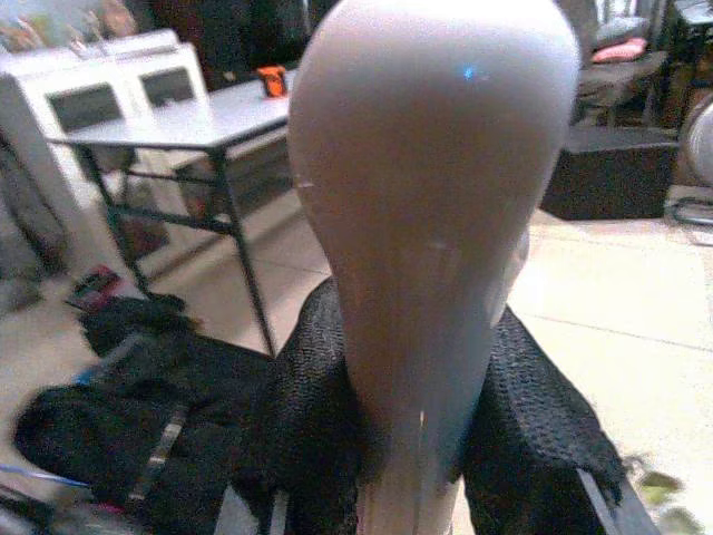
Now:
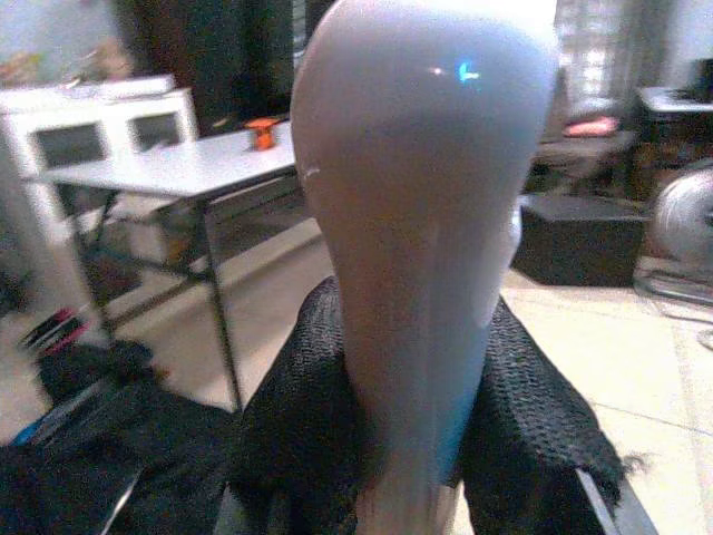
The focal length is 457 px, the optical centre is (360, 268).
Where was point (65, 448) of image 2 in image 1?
[116, 389]
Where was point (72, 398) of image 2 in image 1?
[118, 346]
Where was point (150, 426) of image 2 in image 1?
[191, 368]
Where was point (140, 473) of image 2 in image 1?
[185, 409]
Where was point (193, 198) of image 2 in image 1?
[211, 149]
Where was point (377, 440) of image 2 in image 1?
on the gripper
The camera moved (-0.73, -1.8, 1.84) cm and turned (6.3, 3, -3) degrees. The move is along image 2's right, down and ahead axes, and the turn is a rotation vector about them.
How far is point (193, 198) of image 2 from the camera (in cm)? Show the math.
Match in image 1: (211, 149)
Lens distortion: small
With the camera's turn undone = (211, 149) rotated by (-6.3, -3, 3) degrees = (193, 192)
Disparity in y = 192 - 198 = -6 px, too small to triangulate
Estimated depth ≈ 90.8 cm
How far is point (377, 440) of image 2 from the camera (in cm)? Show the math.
Match in image 1: it moves with the camera, so can't triangulate
Estimated depth ≈ 6.5 cm
